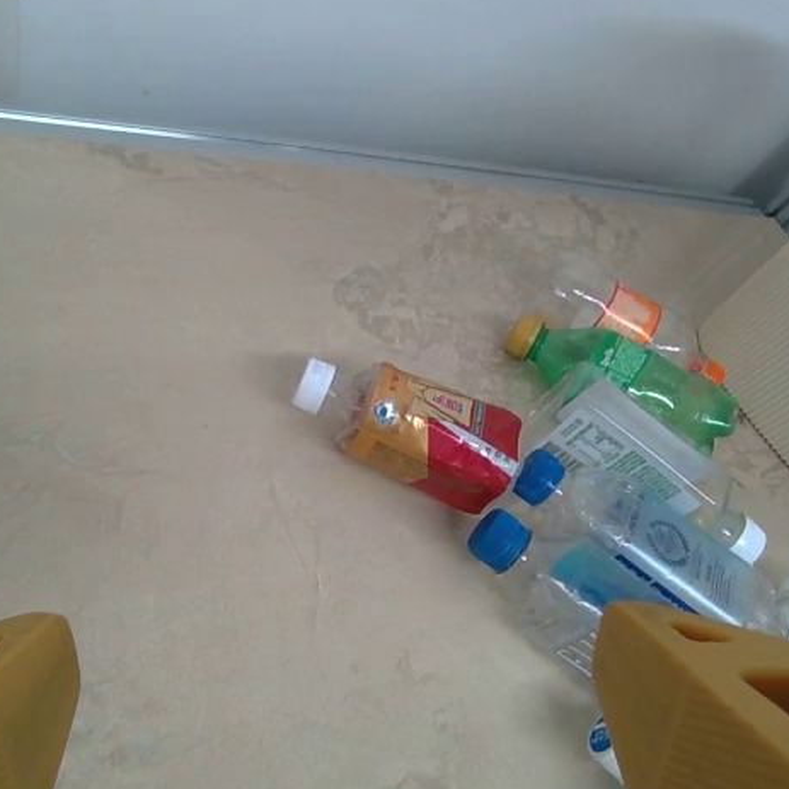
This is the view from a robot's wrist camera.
Which direction, right or left, gets the white cap at (314, 387) over to the green bottle?
right
Tell me if the fingertips are on the left or right side of the yellow cap at (522, 338) as seen in the image.
left
Would the fingertips overshoot the white cap at (314, 387) if the gripper advanced 5 inches? Write 1 for yes and 0 for no.
0
Would the fingertips undershoot the green bottle if the gripper advanced 30 inches? Write 1 for yes and 0 for no.
0
